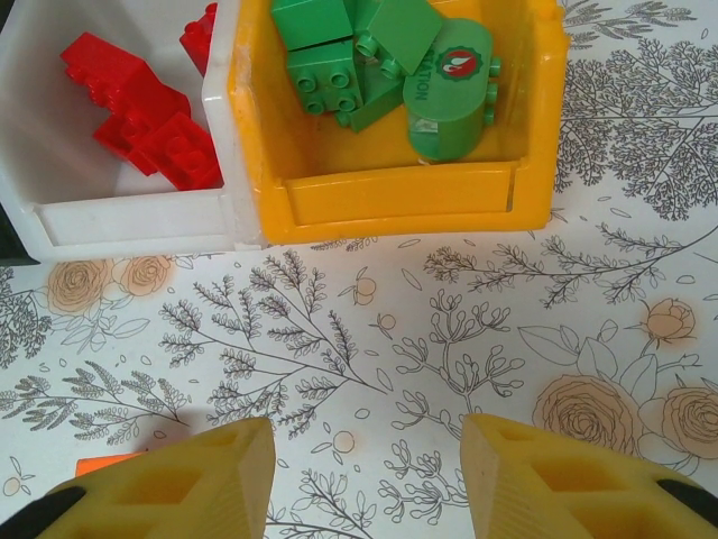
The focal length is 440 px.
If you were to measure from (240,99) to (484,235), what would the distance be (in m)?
0.122

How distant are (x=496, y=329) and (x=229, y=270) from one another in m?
0.134

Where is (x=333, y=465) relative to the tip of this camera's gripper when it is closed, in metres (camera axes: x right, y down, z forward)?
(-0.013, 0.046, 0.089)

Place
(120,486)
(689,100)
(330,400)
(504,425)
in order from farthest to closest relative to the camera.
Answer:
(689,100)
(330,400)
(504,425)
(120,486)

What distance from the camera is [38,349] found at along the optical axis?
22.8 centimetres

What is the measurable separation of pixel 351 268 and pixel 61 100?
0.170 metres

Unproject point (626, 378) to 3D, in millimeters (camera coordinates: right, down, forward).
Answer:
(106, 44, 174)

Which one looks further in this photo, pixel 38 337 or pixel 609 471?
pixel 38 337

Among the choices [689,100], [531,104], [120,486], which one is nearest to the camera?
[120,486]

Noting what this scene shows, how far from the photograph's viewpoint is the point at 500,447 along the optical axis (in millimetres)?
74

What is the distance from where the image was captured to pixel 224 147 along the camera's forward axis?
172 millimetres

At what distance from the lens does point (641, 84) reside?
0.731ft

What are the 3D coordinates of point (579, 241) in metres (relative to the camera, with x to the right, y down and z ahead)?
(0.099, -0.012, 0.198)

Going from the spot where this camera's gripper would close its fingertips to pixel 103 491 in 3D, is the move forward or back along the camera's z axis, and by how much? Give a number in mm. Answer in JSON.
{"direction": "back", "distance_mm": 31}

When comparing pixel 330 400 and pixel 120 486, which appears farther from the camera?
pixel 330 400

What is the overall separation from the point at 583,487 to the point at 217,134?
0.162 metres

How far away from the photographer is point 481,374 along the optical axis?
0.185m

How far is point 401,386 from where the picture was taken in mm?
189

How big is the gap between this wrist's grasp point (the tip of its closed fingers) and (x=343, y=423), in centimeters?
10.0

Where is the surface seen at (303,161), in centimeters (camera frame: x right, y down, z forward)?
(-2.9, -5.3, 21.6)

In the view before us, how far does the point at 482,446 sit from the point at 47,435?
0.223 metres

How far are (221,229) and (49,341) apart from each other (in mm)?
122

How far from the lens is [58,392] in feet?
0.712

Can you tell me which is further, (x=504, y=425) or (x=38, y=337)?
(x=38, y=337)

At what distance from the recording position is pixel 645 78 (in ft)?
0.734

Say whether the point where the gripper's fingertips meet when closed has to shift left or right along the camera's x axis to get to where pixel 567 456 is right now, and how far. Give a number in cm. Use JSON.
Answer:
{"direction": "right", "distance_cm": 3.2}

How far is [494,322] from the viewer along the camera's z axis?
7.56 inches
